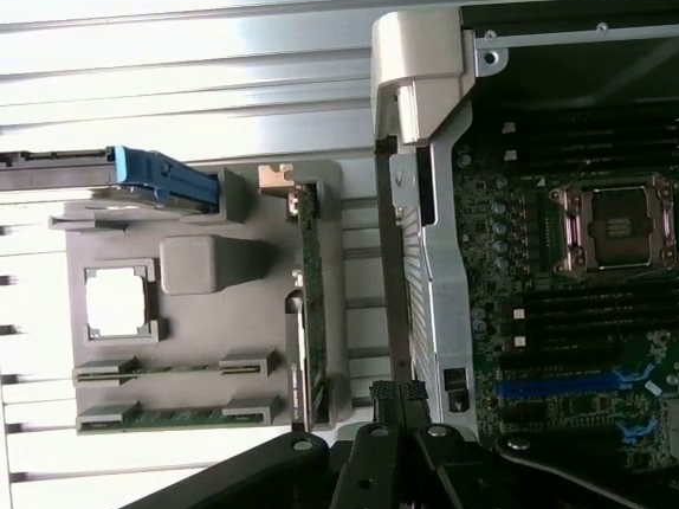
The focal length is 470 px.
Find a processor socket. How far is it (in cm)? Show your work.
Location: (619, 220)
Endpoints: (562, 230), (673, 223)
Apparent size = √((673 - 562)² + (230 - 223)²) = 111 px
True size ≈ 8.6 cm
Depth = focal length × true size / apparent size = 470 × 8.6 / 111 = 36.4 cm
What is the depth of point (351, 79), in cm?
37.3
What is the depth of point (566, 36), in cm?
20.5
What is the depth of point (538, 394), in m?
0.356
